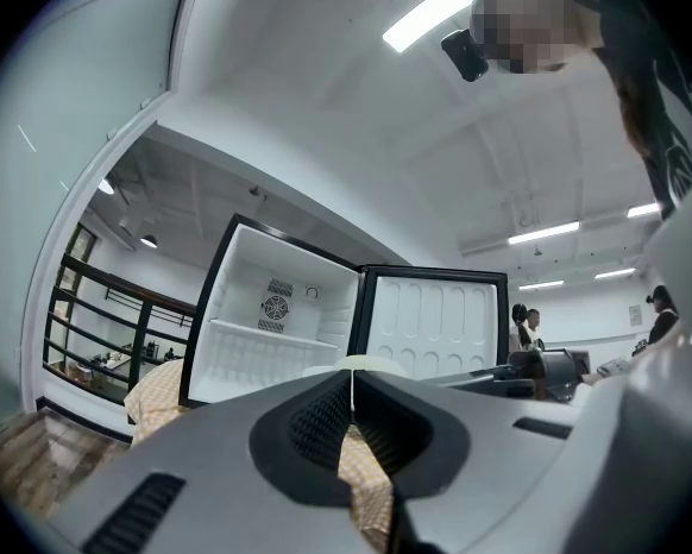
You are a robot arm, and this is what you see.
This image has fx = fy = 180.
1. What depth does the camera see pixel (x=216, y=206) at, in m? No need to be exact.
Approx. 2.65 m
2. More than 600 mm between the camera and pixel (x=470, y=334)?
Nope
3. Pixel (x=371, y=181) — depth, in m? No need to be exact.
Approx. 2.12 m
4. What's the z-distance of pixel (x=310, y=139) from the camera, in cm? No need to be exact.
Approx. 165 cm
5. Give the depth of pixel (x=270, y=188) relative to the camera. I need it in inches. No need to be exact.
Approx. 58 in
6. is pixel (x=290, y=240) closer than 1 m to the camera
Yep
